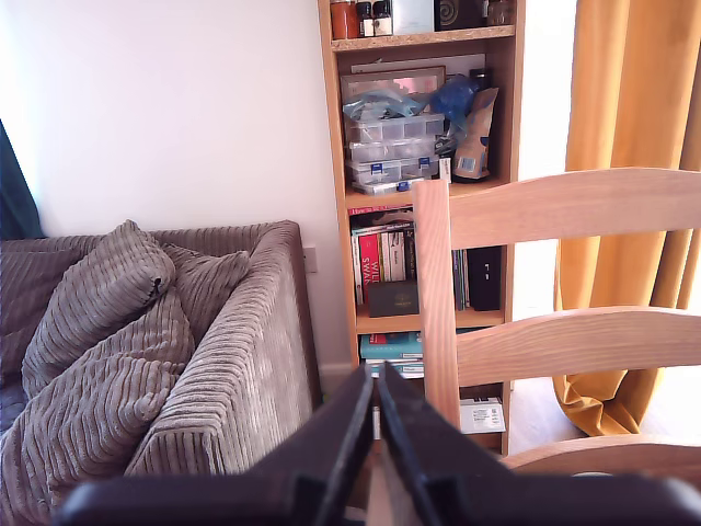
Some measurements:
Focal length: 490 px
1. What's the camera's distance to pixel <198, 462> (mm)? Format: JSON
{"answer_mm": 679}
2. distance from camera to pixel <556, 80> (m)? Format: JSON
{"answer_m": 1.34}
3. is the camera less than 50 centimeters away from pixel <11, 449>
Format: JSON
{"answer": false}
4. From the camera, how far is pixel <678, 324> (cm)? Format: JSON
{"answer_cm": 39}
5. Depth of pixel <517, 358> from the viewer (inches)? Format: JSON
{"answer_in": 16}
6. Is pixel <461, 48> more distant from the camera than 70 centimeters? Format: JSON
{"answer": true}
